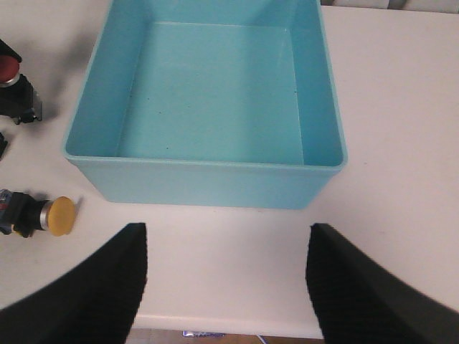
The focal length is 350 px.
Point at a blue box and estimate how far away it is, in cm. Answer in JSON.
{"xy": [208, 107], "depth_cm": 44.3}
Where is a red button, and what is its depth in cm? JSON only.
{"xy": [10, 64], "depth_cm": 37.8}
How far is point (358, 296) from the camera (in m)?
0.080
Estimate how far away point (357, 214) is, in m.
0.383
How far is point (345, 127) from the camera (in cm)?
44.1
